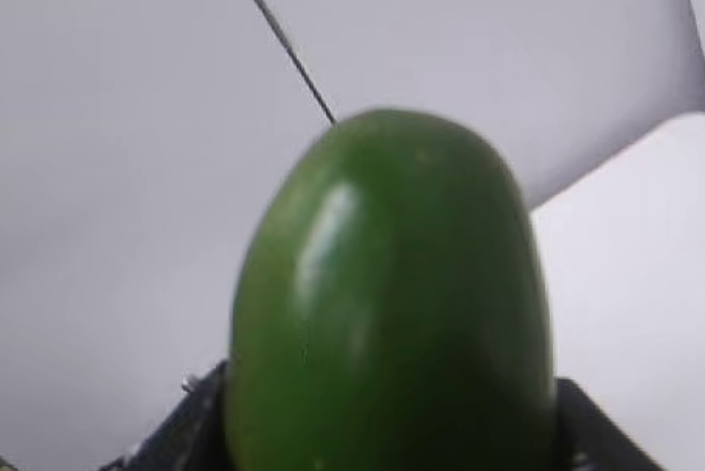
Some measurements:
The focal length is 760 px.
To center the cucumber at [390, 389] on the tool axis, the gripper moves 0.0 centimetres right and 2.5 centimetres up.
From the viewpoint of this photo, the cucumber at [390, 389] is 8.6 centimetres away.
